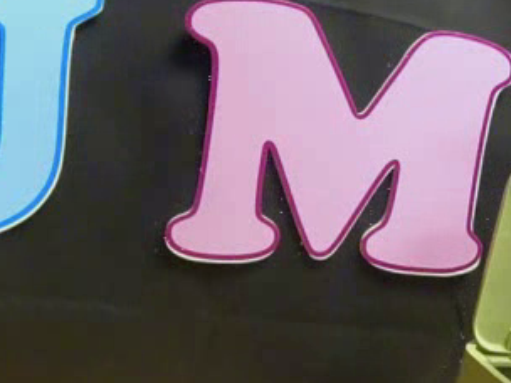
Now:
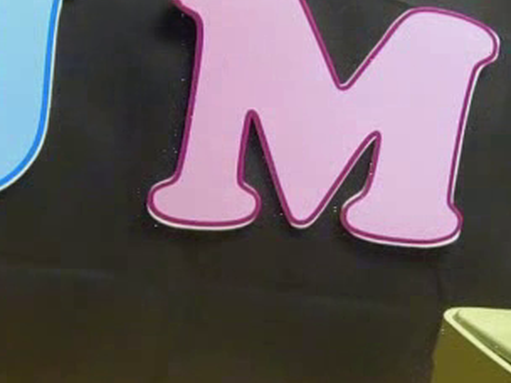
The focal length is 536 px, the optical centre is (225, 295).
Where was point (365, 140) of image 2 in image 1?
[384, 169]
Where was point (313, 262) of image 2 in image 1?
[333, 293]
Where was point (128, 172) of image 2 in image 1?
[145, 204]
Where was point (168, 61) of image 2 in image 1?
[184, 89]
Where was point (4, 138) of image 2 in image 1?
[19, 171]
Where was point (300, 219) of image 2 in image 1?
[319, 250]
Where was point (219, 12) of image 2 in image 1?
[233, 40]
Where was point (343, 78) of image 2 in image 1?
[361, 105]
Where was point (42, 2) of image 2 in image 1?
[54, 31]
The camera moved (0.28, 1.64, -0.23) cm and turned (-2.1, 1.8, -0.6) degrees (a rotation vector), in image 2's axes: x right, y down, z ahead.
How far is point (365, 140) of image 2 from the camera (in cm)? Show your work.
Same point in image 1: (384, 169)
Lens distortion: too large to triangulate
Depth ≈ 52.2 cm
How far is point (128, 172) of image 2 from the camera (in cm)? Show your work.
Same point in image 1: (145, 204)
Lens distortion: too large to triangulate
Depth ≈ 50.8 cm
